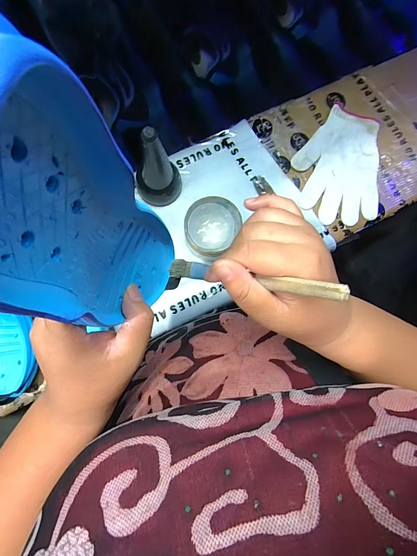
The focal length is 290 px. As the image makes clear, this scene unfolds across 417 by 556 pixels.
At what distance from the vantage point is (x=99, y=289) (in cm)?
18.3

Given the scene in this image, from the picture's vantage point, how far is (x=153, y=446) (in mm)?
169

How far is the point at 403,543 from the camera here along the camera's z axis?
4.97 inches

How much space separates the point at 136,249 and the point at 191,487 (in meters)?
0.154

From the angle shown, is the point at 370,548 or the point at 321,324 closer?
the point at 370,548

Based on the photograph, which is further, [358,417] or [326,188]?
[326,188]

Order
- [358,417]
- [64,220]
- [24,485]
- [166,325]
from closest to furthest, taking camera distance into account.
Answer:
[64,220] < [358,417] < [24,485] < [166,325]

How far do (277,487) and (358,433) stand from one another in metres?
0.058

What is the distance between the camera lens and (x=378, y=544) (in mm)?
128

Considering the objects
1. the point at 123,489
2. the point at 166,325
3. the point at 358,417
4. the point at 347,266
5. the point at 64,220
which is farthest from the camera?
the point at 347,266

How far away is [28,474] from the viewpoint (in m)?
0.211

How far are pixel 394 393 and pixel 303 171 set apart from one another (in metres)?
0.378

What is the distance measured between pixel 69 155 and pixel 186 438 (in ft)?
0.520

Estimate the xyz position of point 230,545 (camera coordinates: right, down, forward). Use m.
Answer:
(0.009, 0.116, 0.126)

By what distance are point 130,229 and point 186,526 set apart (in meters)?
0.166

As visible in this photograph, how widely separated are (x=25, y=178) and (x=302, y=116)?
52.5 cm

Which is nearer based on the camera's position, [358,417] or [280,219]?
[358,417]

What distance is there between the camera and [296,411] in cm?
19.0

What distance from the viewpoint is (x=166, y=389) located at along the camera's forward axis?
0.874 feet

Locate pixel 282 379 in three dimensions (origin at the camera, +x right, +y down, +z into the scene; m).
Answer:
(0.065, 0.089, 0.255)

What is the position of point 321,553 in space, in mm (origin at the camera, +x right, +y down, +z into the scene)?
(49, 119, 127)

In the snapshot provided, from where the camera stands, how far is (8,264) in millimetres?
95

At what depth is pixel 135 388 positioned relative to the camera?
11.54 inches
